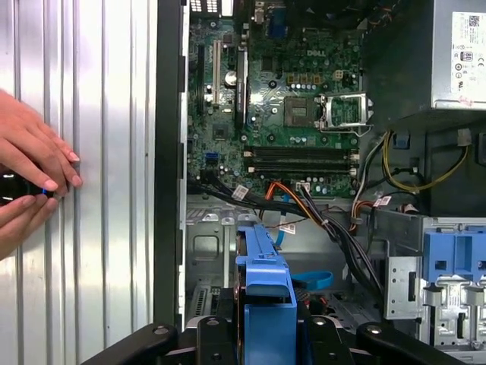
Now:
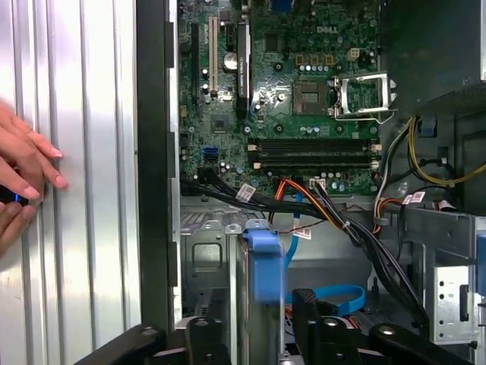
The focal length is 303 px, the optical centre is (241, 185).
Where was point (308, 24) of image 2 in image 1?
[300, 48]
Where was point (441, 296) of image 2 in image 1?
[394, 280]
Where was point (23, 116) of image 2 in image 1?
[49, 121]
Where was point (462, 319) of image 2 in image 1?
[410, 299]
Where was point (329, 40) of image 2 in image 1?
[318, 62]
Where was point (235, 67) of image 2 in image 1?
[234, 84]
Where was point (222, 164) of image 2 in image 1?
[221, 167]
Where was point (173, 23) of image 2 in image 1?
[185, 56]
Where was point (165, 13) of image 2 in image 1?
[179, 49]
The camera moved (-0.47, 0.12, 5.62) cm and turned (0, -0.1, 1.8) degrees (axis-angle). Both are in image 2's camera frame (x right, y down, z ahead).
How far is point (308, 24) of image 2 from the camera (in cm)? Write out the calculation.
Match in image 1: (300, 48)
Lens distortion: small
With the camera's turn undone = (300, 48) rotated by (0, 0.1, -1.8) degrees = (296, 46)
Disparity in y = 46 − 24 = 22 px
Pixels from centre = 46 − 185 = -139 px
Depth = (focal length × move down − pixels from centre × move ahead) ÷ disparity = (303 × 0.12 − (-139) × 5.62) ÷ 22 = (36.36 − (-781.18)) ÷ 22 = 817.54 ÷ 22 = 37.2 cm
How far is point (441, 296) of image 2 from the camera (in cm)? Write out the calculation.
Match in image 1: (394, 280)
Lens distortion: small
With the camera's turn undone = (394, 280) rotated by (0, 0.1, -1.8) degrees = (398, 275)
Disparity in x = 398 − 441 = -43 px
Pixels from centre = 398 − 241 = 157 px
Depth = (focal length × move right − pixels from centre × move ahead) ÷ disparity = (303 × (-0.47) − 157 × 5.62) ÷ (-43) = (-142.41 − 882.34) ÷ (-43) = -1024.75 ÷ (-43) = 23.8 cm
